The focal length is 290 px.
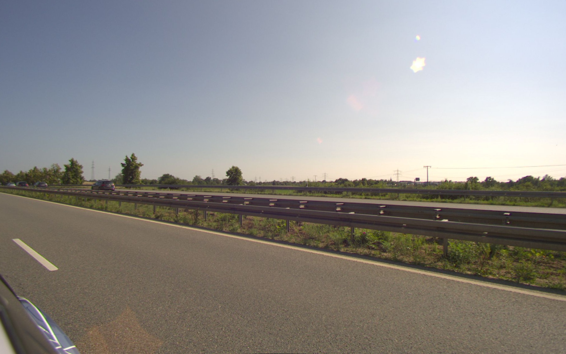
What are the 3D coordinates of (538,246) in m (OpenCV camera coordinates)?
(3.99, 1.05, 4.52)

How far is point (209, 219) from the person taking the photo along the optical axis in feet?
36.2

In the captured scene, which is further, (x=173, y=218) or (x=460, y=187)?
(x=460, y=187)

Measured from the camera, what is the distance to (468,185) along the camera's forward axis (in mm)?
21642

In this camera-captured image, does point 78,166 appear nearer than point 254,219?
No

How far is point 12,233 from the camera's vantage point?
8.45 meters

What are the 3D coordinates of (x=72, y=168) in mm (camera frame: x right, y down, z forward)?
(-53316, -2036, 75870)

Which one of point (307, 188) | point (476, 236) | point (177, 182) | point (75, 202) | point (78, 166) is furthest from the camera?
point (78, 166)

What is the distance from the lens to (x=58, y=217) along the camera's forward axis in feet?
40.8

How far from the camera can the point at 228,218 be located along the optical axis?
10.5 meters

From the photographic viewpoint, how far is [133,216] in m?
13.1

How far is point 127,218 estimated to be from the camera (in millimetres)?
12063

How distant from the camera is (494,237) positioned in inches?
192

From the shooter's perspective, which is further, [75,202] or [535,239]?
[75,202]

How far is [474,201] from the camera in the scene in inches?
710

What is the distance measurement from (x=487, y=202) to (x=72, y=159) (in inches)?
3498

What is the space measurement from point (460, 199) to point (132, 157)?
5678cm

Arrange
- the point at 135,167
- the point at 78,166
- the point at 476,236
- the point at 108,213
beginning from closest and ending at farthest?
the point at 476,236 < the point at 108,213 < the point at 135,167 < the point at 78,166

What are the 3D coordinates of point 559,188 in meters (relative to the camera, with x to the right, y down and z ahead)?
(17.97, 0.79, 18.81)

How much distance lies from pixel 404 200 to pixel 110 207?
18.6 meters

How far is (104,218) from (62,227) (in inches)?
97.3

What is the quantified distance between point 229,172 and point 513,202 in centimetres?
2953

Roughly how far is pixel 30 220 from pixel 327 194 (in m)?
22.7
